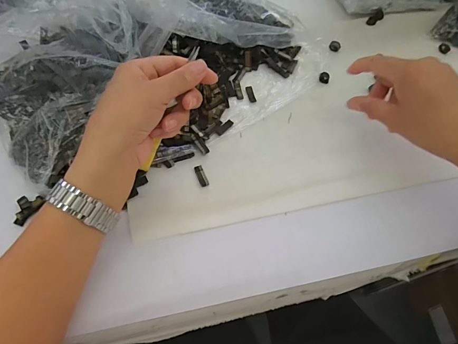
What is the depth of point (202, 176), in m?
0.376
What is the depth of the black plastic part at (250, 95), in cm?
45.2
